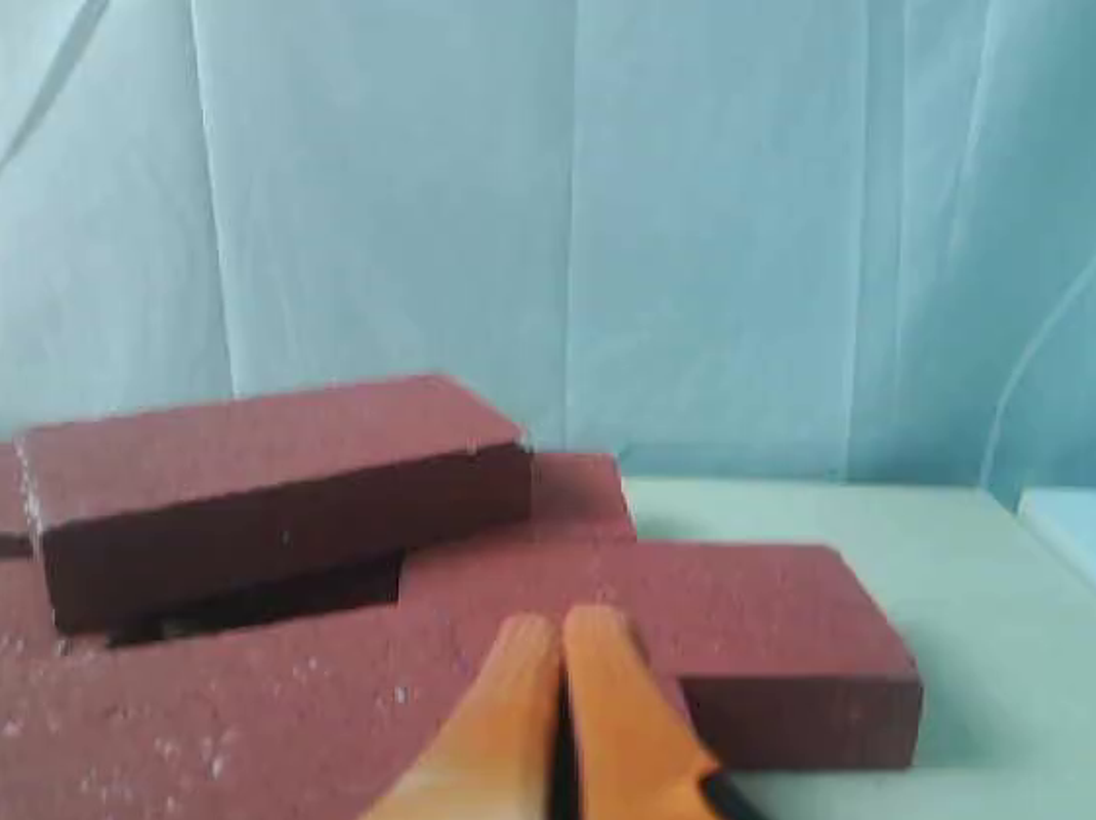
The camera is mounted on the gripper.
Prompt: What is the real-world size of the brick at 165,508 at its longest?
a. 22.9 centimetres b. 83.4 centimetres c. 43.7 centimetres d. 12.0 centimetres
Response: a. 22.9 centimetres

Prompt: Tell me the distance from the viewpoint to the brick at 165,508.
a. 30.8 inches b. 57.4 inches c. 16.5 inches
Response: c. 16.5 inches

